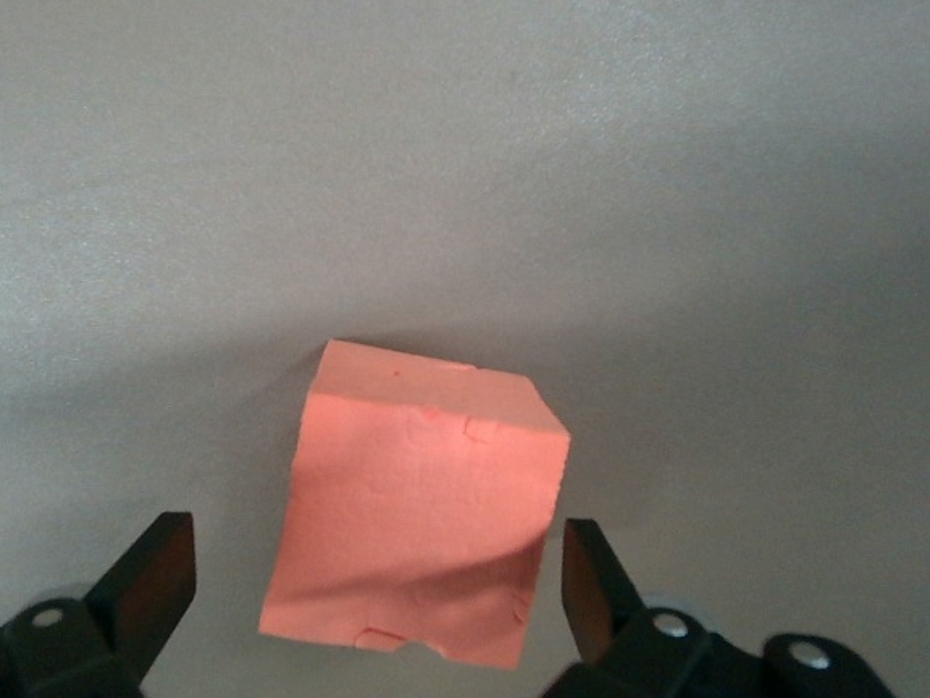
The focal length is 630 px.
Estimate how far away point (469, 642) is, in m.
0.141
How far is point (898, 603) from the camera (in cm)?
20.6
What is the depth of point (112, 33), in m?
0.177
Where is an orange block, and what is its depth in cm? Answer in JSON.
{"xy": [414, 514], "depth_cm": 13.7}
